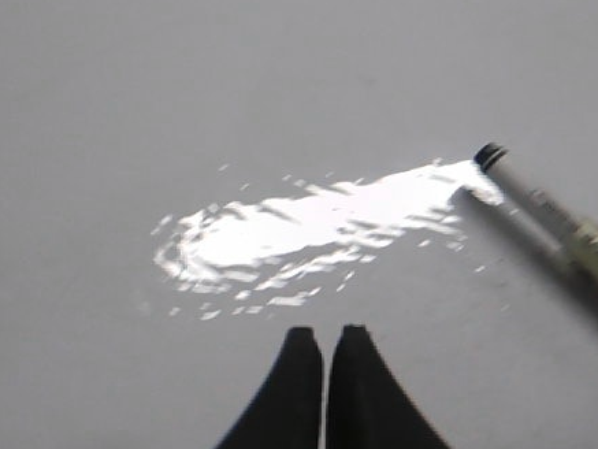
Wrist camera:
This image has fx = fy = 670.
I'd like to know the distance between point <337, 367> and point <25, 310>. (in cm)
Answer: about 18.9 centimetres
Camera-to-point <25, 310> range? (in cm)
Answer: about 25.6 centimetres
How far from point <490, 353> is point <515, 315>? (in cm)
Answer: about 2.0 centimetres
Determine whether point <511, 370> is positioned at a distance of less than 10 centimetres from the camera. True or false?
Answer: false
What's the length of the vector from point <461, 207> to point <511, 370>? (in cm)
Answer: about 7.2 centimetres
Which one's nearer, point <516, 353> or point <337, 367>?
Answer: point <337, 367>
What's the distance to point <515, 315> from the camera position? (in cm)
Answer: about 27.6 centimetres
